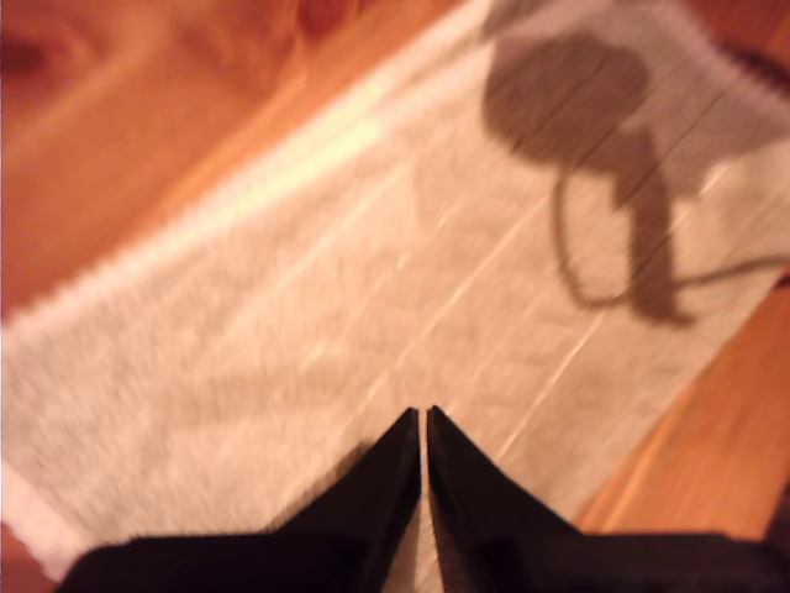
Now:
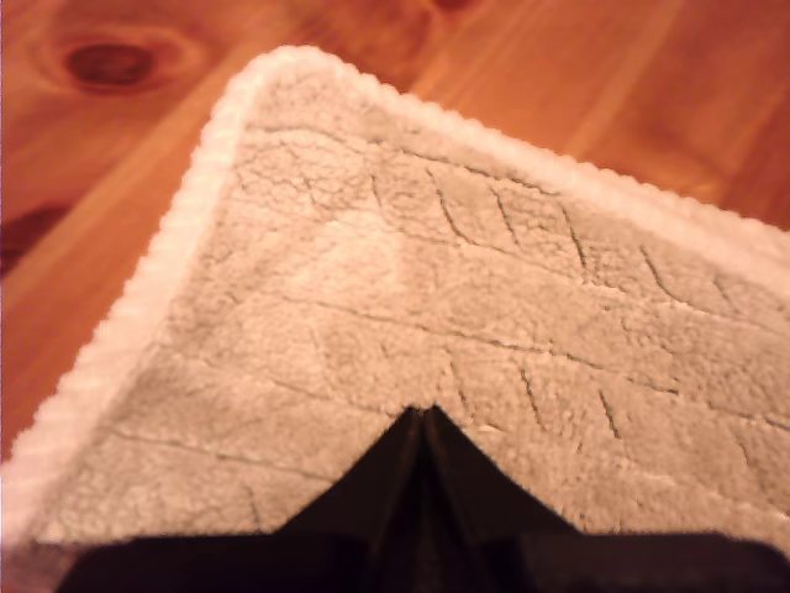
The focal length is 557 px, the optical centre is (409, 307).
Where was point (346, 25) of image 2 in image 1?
[220, 41]
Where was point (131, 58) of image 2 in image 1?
[24, 50]
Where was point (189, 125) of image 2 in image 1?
[69, 112]
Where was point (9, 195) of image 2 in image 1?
out of view
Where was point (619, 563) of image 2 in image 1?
on the gripper
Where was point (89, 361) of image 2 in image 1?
out of view
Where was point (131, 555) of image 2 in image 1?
on the gripper
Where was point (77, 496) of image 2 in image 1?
out of view
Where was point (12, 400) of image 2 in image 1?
out of view
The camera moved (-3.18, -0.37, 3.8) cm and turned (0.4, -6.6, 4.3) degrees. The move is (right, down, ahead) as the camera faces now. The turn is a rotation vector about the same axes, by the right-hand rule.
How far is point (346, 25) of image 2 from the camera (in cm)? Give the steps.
Same point in image 1: (220, 41)
Lens distortion: small
Without the rotation = (220, 41) rotated by (-0.4, 6.6, -4.3) degrees = (271, 66)
Parallax in x = 271 - 346 = -75 px
Pixels from centre = 271 - 409 = -138 px
Depth = (focal length * move right - pixels from centre * move ahead) / parallax = (557 * (-3.18) - (-138) * 3.8) / (-75) = (-1771.26 - (-524.4)) / (-75) = -1246.86 / (-75) = 16.6 cm
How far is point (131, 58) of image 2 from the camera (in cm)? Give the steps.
Same point in image 1: (24, 50)
Lens distortion: small
Without the rotation = (24, 50) rotated by (-0.4, 6.6, -4.3) degrees = (97, 97)
Parallax in y = 97 - 58 = 39 px
Pixels from centre = 97 - 307 = -210 px
Depth = (focal length * move down - pixels from centre * move ahead) / parallax = (557 * (-0.37) - (-210) * 3.8) / 39 = (-206.09 - (-798)) / 39 = 591.91 / 39 = 15.2 cm
